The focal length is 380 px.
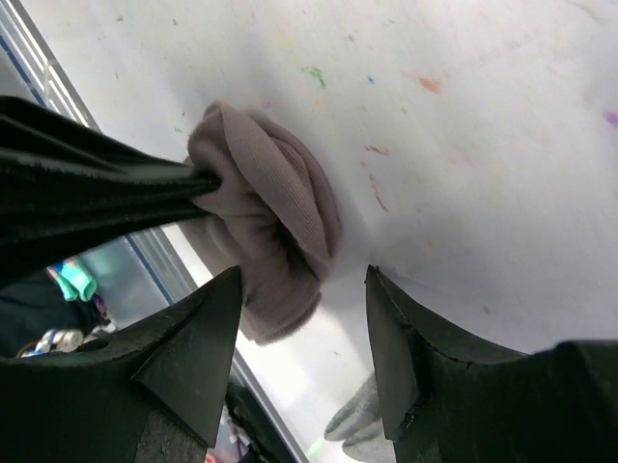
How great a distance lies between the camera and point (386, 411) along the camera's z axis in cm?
10.3

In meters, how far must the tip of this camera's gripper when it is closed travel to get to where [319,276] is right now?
0.02

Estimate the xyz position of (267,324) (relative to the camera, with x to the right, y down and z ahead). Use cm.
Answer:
(-2.1, 4.1, 16.3)

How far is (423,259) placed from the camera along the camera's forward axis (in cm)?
13.1

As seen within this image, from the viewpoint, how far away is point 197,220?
15.9 cm

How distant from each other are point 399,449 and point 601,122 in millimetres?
85

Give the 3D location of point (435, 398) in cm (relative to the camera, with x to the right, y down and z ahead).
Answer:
(1.9, 2.7, 6.0)

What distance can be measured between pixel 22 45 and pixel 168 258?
0.20m

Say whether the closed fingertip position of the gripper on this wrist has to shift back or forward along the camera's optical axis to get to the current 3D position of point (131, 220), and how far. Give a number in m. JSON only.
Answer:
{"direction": "back", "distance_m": 0.026}

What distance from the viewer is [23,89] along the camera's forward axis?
1.108ft

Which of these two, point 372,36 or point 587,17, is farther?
point 372,36

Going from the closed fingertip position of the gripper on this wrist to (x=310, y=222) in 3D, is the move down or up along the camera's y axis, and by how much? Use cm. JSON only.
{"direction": "up", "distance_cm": 2.1}

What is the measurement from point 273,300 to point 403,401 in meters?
0.09

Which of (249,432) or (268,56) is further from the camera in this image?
(249,432)

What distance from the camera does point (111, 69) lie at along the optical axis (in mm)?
219

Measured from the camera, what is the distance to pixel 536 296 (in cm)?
10.9

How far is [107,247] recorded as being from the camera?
438mm

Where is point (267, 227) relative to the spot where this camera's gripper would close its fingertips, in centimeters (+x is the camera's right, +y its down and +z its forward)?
(-1.4, -1.9, 0.4)

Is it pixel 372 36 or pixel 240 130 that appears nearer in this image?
pixel 372 36

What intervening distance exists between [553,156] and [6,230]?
5.37 inches

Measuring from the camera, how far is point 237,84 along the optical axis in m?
0.15

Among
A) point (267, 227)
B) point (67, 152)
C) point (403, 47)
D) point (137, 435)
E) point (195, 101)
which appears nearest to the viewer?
point (137, 435)

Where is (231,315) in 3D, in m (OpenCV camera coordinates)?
(-0.029, 0.029, 0.129)

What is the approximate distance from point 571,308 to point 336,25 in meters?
0.10

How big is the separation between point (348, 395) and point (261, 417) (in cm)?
16.8

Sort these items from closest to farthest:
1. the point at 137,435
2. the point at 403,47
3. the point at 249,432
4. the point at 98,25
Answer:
the point at 137,435, the point at 403,47, the point at 98,25, the point at 249,432

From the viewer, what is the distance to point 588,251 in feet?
0.31
